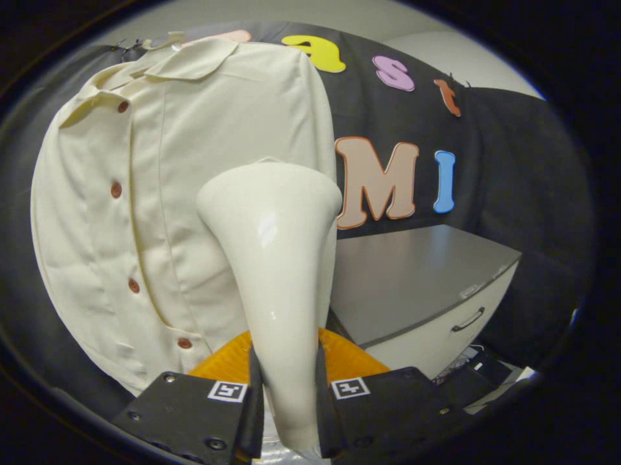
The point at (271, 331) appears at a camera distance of 0.098 meters.
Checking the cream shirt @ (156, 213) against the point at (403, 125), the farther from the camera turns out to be the point at (403, 125).
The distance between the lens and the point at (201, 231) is 0.154 meters.
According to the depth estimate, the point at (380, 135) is 0.588 meters from the camera.
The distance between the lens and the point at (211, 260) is 0.159 meters.
